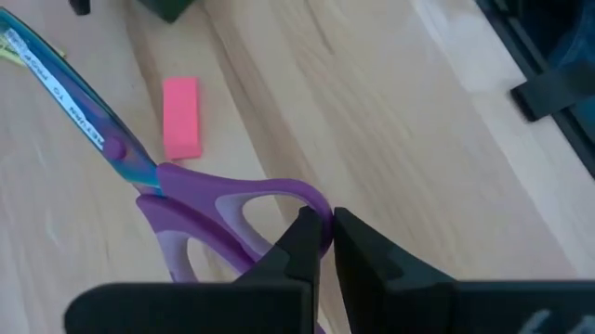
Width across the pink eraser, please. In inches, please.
~0.8 inches
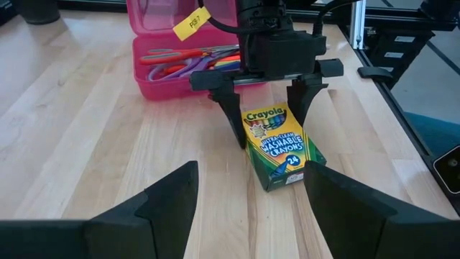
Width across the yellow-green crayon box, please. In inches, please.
~2.9 inches
